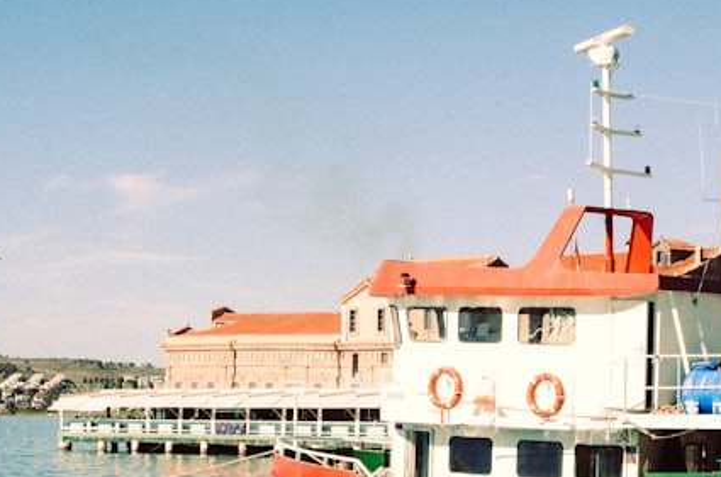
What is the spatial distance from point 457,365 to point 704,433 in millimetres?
4368

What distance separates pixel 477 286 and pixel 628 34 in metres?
5.18

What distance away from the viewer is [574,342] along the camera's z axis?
2308 cm

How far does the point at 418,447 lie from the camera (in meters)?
25.0

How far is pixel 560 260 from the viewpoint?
23511 mm

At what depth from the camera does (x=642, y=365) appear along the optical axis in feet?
73.4

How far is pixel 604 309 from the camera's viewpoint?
75.0 ft

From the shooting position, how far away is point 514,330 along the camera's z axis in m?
23.6

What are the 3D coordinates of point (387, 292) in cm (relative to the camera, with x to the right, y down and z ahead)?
(48, 96, 2487)

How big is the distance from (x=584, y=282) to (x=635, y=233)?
2.13m

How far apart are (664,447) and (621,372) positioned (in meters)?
1.50

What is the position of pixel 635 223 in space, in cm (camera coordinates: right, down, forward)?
(477, -28, 2434)

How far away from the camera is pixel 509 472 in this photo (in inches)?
933

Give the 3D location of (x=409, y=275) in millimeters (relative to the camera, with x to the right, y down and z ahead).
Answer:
(855, 647, 24478)

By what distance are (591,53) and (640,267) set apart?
3864mm

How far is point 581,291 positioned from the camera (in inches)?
898

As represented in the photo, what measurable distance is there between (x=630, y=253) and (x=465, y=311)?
3.17 meters

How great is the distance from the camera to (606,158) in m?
24.6
